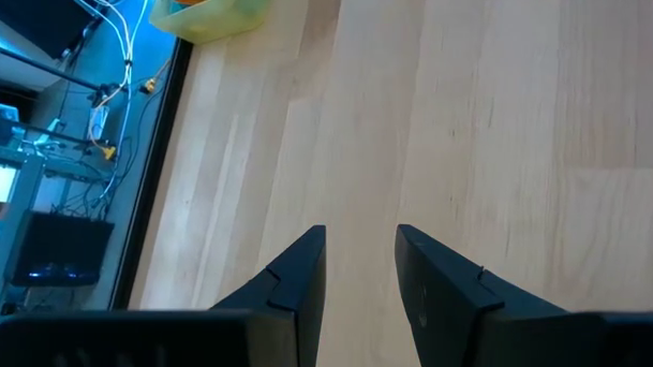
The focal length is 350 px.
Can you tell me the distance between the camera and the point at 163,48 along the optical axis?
8.786 ft

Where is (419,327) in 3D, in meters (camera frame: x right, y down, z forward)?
(0.023, 0.036, 0.086)

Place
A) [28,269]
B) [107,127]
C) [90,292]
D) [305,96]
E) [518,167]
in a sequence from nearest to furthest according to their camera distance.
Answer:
[518,167] → [305,96] → [28,269] → [90,292] → [107,127]

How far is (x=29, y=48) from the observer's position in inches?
139.65

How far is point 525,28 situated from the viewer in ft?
0.751

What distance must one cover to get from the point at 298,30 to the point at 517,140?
0.261 metres

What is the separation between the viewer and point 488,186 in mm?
219

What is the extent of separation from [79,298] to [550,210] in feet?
10.576

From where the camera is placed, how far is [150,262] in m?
0.453

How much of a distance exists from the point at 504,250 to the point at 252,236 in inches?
8.91

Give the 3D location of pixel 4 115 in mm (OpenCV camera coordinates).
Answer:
(-2800, -593, 3000)

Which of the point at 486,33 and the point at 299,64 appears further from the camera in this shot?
the point at 299,64

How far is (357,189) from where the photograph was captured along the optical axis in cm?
28.0

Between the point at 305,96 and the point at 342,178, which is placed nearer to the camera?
the point at 342,178

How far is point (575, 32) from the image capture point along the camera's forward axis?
0.210 m

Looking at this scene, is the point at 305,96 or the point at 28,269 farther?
the point at 28,269

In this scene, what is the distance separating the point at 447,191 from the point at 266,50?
279mm

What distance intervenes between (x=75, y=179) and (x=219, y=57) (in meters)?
2.946

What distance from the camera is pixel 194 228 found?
409 mm

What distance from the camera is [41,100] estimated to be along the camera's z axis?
13.782 feet

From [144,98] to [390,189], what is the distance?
2921 mm

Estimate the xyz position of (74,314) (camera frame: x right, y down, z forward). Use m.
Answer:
(-0.027, 0.014, 0.036)

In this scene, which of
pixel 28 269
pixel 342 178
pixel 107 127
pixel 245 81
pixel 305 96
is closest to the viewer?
pixel 342 178
